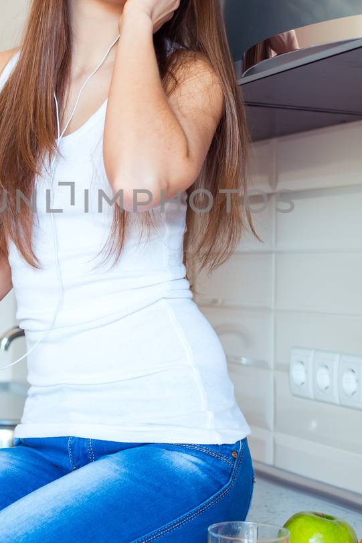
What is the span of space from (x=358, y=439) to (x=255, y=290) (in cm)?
34

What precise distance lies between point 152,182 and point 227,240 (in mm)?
327

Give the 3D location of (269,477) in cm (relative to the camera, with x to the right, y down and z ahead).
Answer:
(14, 32, 154)

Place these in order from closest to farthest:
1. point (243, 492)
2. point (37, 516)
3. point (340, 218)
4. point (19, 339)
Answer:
point (37, 516) < point (243, 492) < point (340, 218) < point (19, 339)

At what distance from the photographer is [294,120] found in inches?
55.1

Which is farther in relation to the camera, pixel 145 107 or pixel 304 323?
pixel 304 323

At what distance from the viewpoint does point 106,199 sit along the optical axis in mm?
1041

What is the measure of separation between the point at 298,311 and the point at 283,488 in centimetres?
27

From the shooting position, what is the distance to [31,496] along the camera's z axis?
0.89m

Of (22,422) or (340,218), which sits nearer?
(22,422)

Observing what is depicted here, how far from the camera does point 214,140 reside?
1115mm

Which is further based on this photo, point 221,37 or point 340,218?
point 340,218

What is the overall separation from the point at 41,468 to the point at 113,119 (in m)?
0.37

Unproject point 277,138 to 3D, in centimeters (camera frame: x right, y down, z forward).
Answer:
(16, -22, 158)

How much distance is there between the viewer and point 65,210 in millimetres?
1071

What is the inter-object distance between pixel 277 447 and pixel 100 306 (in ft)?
2.09

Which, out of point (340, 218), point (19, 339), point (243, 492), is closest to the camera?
point (243, 492)

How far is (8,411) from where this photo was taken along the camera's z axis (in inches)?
91.1

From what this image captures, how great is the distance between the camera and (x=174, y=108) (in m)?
1.03

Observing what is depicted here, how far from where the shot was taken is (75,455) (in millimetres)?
1002

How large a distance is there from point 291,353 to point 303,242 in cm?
18

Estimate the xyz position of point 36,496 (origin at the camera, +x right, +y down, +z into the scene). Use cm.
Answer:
(-13, 20, 89)

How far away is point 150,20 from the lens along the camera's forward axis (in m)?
1.03
